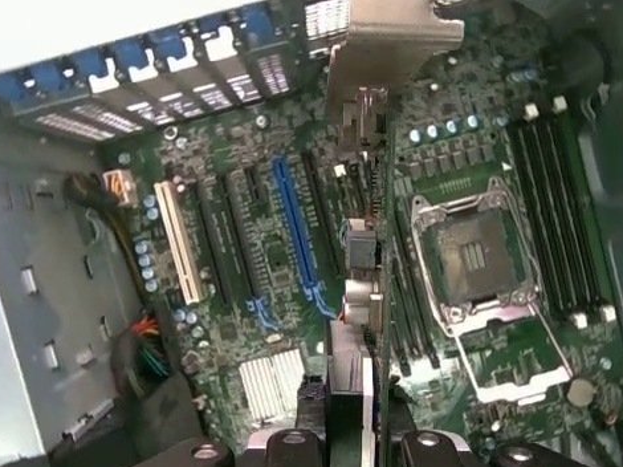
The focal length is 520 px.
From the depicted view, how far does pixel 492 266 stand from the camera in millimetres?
364

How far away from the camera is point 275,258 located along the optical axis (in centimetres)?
37.0

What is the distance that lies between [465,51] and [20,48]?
0.27m

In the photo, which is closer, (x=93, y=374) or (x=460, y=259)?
(x=93, y=374)

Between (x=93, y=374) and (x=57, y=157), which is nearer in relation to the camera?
(x=93, y=374)

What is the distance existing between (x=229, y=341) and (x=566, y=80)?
0.975 feet

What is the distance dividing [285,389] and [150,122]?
0.672 feet

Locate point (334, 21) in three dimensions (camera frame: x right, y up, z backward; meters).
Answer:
(0.014, 0.124, -0.306)

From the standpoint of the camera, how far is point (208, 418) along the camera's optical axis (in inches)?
14.83

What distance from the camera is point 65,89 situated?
0.26 metres

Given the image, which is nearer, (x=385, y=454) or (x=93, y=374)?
(x=385, y=454)

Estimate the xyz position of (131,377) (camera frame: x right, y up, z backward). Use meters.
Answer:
(-0.105, -0.084, -0.306)

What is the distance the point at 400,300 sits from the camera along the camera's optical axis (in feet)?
1.20

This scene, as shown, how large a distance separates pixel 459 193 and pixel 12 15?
35.2cm

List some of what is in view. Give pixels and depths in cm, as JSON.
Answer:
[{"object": "blue-tabbed slot covers", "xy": [169, 44], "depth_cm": 24.7}, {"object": "cpu socket", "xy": [480, 251], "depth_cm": 36.4}]

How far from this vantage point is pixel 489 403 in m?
0.36

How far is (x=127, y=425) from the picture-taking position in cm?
26.3

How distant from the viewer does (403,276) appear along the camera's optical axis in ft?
1.20
